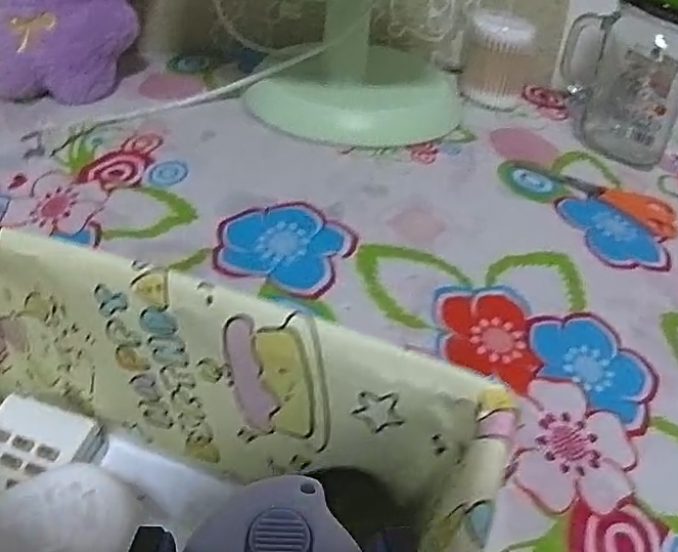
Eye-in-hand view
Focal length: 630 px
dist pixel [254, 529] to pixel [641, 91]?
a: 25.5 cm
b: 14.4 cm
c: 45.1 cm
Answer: c
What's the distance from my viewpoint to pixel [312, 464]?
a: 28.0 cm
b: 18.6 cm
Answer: b
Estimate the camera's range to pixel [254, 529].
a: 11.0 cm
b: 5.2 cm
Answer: a
